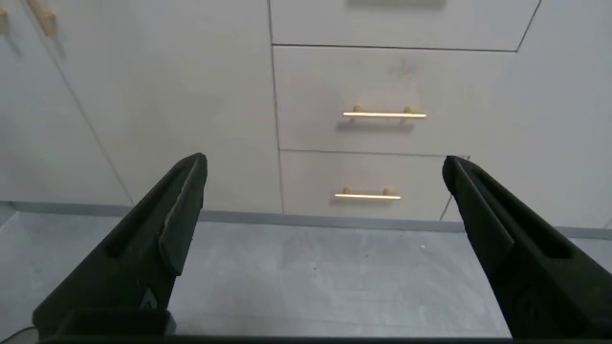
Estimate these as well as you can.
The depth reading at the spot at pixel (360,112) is 57 centimetres.
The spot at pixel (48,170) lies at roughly 74 centimetres from the camera.
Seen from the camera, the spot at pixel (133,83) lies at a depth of 57 centimetres.
